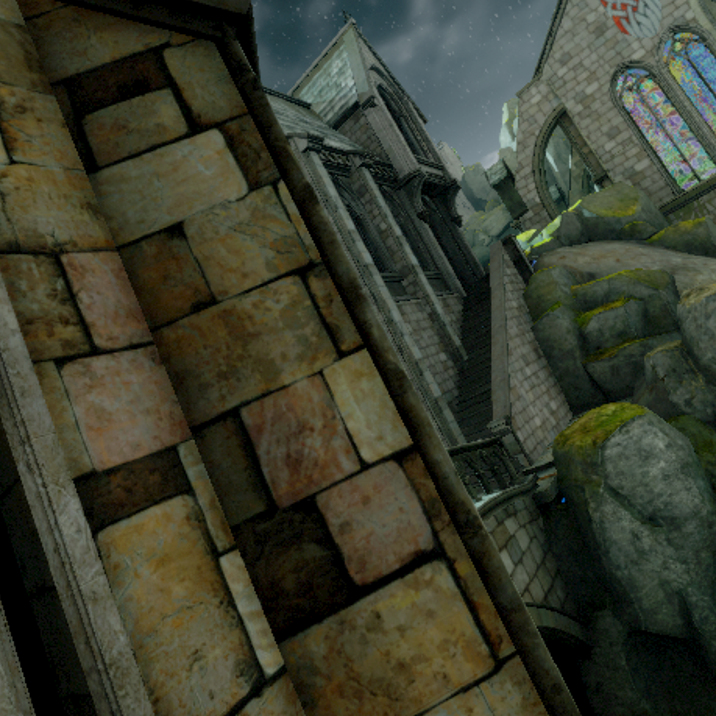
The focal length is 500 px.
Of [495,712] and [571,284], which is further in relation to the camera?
[571,284]

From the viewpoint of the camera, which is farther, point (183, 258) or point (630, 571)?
point (630, 571)

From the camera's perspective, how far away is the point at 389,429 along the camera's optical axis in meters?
2.19

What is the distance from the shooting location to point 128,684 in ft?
4.98

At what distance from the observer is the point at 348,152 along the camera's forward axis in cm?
1905

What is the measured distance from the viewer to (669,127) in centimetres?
5290

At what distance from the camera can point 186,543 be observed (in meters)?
1.89

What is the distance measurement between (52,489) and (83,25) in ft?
7.64

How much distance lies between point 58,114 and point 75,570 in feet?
6.78

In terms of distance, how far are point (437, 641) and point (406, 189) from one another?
2179 centimetres

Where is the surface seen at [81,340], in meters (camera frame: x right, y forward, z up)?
(-1.09, 1.92, 0.07)

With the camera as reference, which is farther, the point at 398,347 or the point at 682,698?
the point at 398,347

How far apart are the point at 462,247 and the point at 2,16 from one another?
23.7 metres

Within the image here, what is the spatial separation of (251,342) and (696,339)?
12.8 meters

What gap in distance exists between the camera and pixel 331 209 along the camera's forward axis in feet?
52.7

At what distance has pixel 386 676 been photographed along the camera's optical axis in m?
2.01

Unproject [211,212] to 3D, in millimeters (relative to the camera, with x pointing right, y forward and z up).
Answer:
(-696, 2293, 692)

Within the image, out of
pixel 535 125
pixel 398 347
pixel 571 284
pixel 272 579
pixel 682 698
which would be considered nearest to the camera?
pixel 272 579

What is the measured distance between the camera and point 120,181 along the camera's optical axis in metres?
2.28

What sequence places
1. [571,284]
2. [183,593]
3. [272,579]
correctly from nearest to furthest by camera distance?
[183,593]
[272,579]
[571,284]

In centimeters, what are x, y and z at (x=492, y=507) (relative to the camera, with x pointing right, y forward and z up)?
(252, 979, -280)

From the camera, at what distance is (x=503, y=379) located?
48.2ft

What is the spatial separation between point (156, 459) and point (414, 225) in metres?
21.1
